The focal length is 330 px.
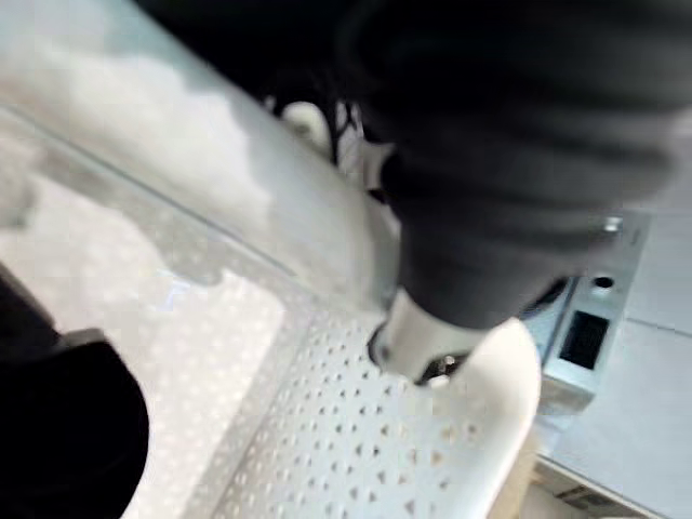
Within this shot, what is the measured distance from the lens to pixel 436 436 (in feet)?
0.41

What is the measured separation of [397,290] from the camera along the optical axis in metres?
0.08

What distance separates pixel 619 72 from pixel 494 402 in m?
0.09

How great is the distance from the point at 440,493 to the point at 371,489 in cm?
4.1

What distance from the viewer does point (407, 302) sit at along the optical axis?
0.07 metres

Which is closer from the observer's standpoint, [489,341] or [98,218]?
[489,341]

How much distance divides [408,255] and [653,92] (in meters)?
0.04

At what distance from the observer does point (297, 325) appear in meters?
0.22

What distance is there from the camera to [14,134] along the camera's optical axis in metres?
0.10

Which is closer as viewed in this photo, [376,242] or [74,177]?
[376,242]

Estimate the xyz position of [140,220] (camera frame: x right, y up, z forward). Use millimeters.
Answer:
(-89, 19, 136)

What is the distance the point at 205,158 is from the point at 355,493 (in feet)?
0.52

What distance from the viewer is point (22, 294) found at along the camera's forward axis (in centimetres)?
11.4

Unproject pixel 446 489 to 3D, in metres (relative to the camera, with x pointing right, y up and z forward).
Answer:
(0.032, -0.079, 0.116)

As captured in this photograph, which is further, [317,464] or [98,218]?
[317,464]

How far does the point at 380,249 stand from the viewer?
82mm

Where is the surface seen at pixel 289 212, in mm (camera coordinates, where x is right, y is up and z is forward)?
(-14, 12, 71)

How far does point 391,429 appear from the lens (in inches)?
5.71

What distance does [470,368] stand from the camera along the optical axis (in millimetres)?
105

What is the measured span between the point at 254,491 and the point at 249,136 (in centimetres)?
22.3

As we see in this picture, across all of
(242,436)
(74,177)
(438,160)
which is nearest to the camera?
(438,160)

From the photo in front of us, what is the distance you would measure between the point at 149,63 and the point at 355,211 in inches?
1.84

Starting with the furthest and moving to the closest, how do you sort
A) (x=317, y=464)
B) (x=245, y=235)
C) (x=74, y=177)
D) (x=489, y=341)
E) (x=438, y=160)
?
(x=317, y=464) > (x=74, y=177) > (x=489, y=341) > (x=245, y=235) > (x=438, y=160)
